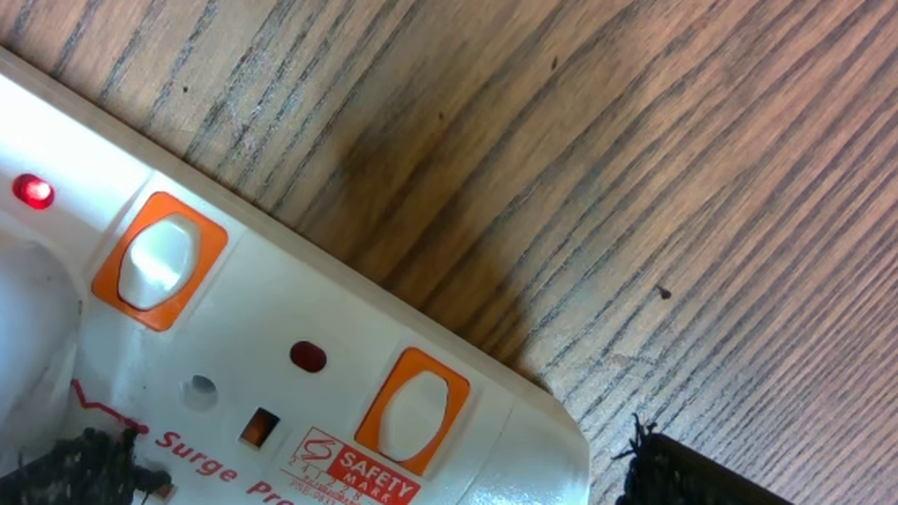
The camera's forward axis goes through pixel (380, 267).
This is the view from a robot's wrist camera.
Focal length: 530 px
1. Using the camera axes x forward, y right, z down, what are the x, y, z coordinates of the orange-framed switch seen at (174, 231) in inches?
3.7, -1.5, -0.3
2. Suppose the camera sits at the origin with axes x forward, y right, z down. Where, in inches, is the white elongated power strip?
4.0, -0.2, 1.3
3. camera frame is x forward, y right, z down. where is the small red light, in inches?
3.5, -2.4, -0.5
